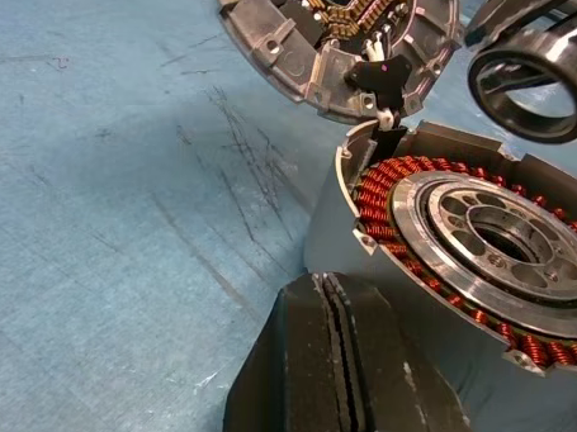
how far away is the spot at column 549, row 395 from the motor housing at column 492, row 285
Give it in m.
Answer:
0.024 m.
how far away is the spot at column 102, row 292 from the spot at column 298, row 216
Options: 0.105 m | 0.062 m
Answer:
0.062 m
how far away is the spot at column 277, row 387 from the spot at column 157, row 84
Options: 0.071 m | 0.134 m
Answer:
0.134 m
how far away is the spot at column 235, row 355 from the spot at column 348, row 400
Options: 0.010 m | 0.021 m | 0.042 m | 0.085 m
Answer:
0.042 m
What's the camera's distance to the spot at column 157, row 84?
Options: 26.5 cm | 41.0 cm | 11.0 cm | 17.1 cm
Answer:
17.1 cm
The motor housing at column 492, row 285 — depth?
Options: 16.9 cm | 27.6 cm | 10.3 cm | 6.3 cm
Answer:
10.3 cm
